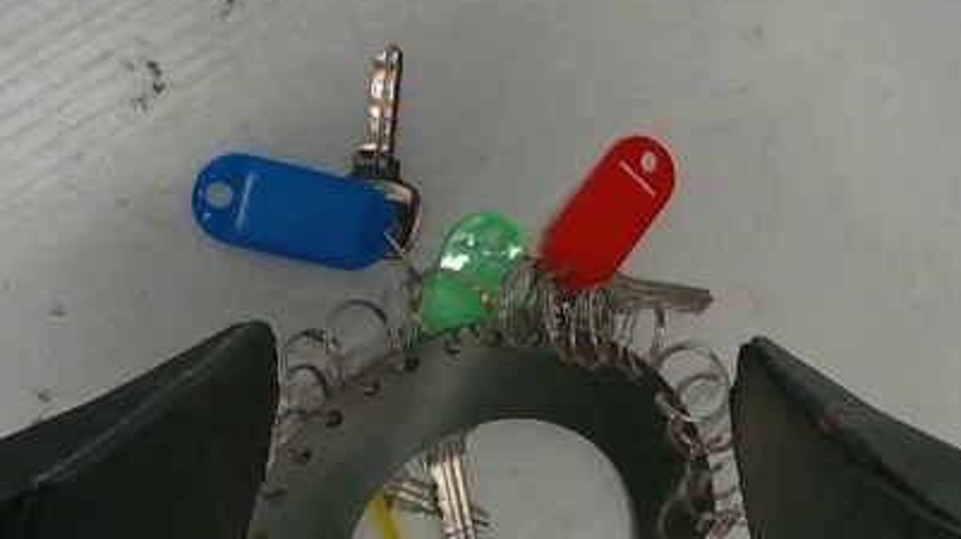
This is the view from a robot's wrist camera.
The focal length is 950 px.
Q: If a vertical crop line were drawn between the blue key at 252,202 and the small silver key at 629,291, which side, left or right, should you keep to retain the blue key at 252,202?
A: left
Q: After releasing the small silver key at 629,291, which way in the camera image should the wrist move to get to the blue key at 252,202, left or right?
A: left
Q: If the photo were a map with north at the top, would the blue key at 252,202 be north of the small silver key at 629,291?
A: yes
